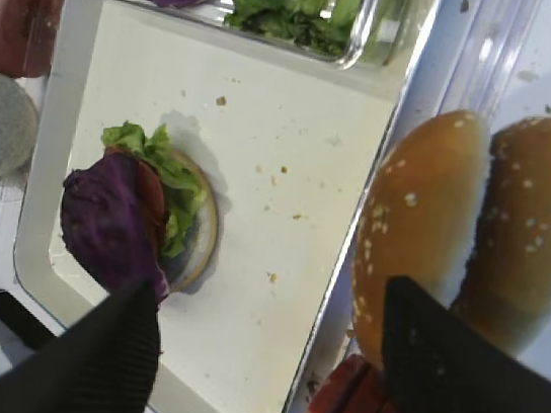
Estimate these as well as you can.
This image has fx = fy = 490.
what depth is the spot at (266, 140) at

Approximately 28.2 cm.

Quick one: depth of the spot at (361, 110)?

Roughly 25.0 cm.

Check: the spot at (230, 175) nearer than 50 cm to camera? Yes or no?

Yes.

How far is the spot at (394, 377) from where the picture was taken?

Estimated at 11.2 cm.

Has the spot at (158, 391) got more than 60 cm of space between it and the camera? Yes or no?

No.

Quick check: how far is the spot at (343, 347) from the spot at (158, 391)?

Around 13.2 cm, point to point.

